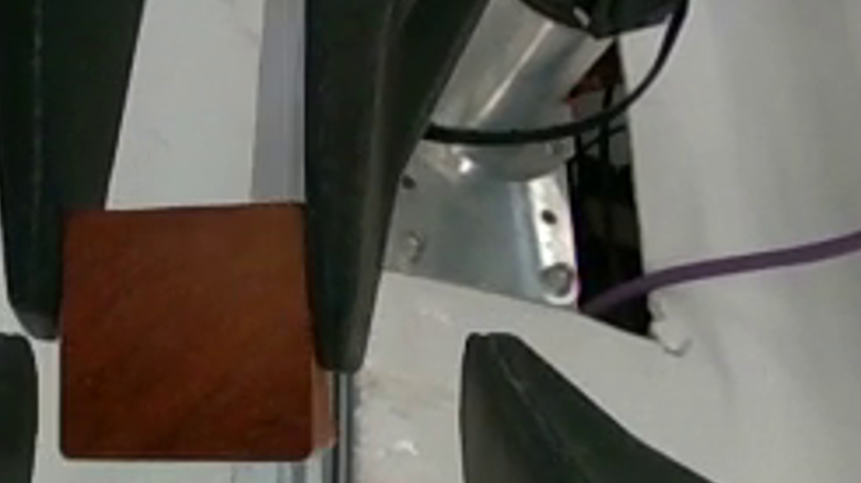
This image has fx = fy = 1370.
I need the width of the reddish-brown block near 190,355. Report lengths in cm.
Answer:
3.2 cm
